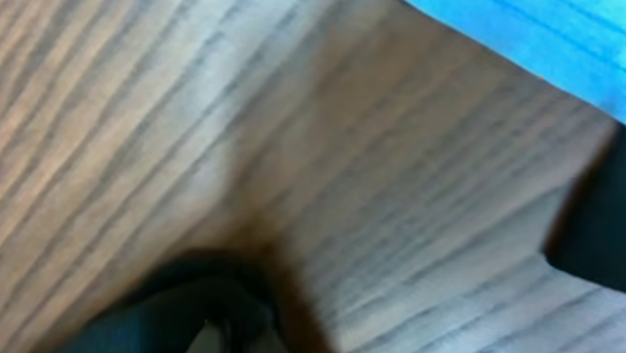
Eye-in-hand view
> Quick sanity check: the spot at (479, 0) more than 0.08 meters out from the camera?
Yes
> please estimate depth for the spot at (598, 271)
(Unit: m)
0.136 meters
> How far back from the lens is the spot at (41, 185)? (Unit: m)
0.147 meters
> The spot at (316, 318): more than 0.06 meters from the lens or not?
Yes
